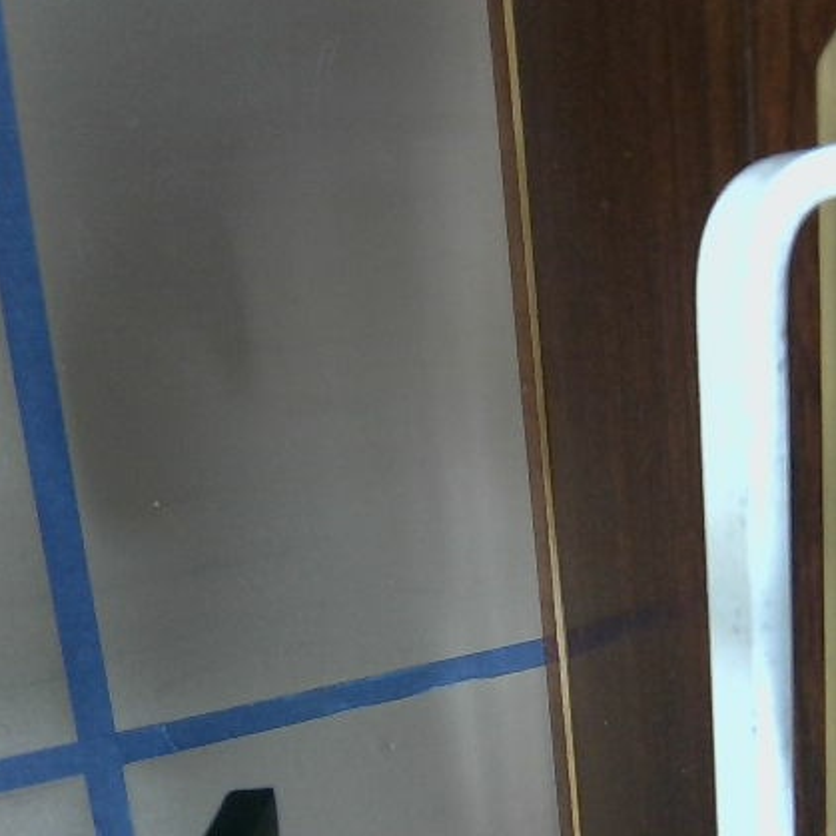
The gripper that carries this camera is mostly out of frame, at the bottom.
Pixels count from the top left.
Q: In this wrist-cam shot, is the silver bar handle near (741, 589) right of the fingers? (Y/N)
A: Y
